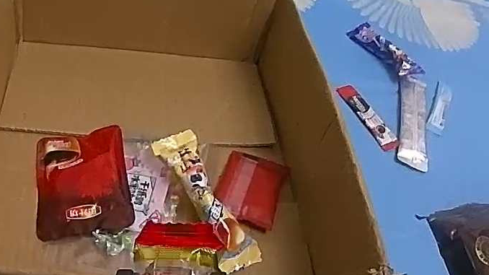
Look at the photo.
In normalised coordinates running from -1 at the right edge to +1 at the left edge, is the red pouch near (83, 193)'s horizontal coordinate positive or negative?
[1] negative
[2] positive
[2]

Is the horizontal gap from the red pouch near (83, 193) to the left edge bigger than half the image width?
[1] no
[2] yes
[1]

